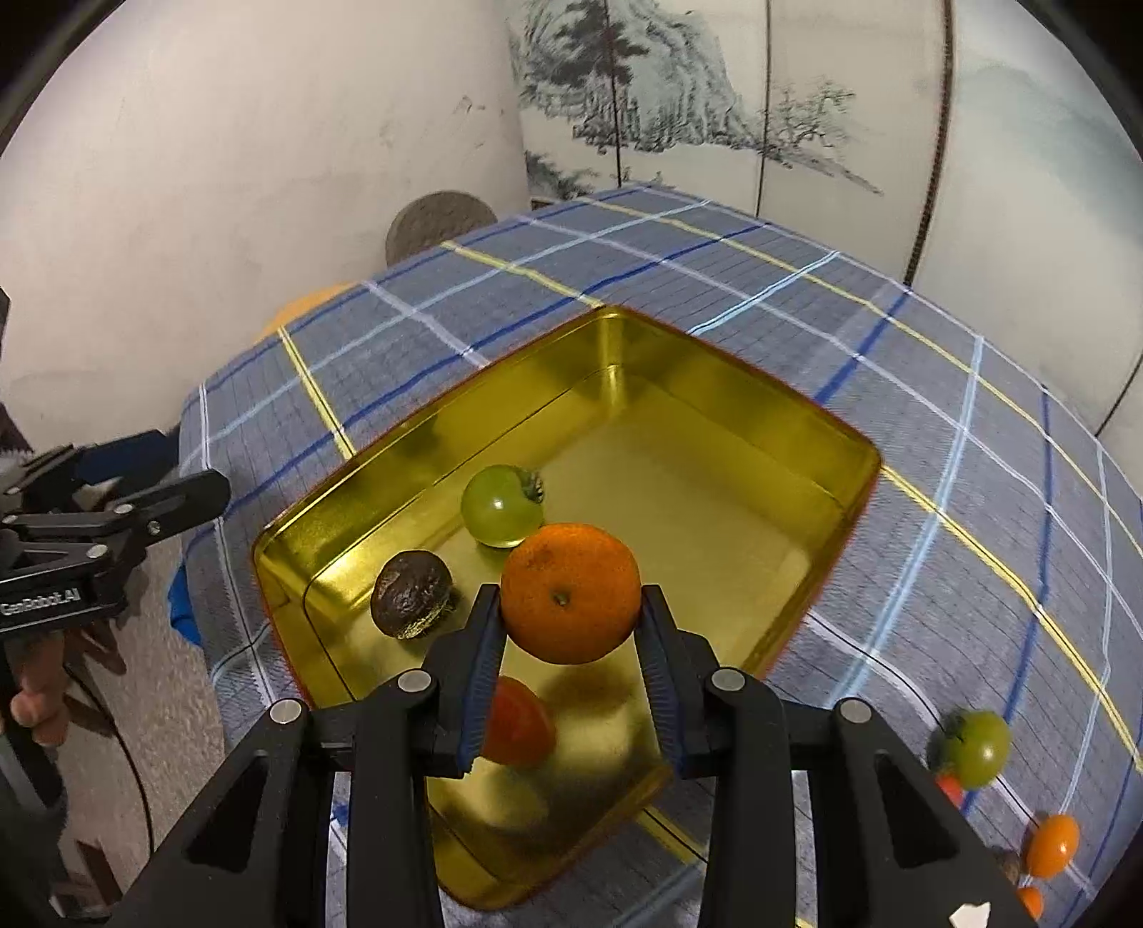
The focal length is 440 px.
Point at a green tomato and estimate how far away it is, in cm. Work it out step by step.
Pixel: (501, 510)
Endpoints: (501, 465), (501, 547)
Span in pixels = 547 - 465 = 82 px
Real span ≈ 3.6 cm
Depth = focal length · real span / span in pixels = 440 · 3.6 / 82 = 19.3 cm
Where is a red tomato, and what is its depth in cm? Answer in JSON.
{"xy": [521, 732], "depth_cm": 12.9}
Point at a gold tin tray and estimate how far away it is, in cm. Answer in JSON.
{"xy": [736, 491], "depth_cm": 21.1}
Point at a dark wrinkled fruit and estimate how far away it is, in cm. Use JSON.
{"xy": [411, 597], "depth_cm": 15.7}
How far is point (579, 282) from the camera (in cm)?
36.0
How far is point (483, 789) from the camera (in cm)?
13.6
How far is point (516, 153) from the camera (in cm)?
137.2
